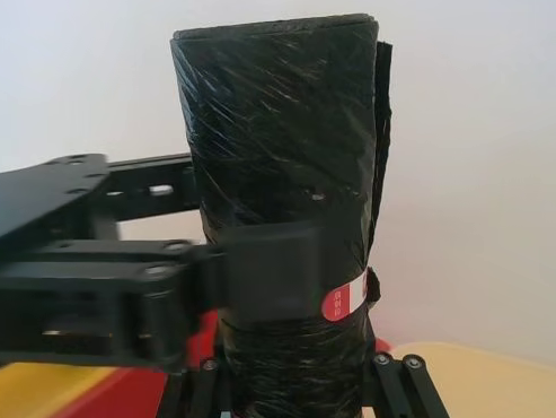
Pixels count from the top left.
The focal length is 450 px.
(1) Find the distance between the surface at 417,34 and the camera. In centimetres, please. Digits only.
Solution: 36.8
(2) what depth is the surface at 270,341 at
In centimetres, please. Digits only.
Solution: 12.7
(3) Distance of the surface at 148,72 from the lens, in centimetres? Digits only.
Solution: 52.7
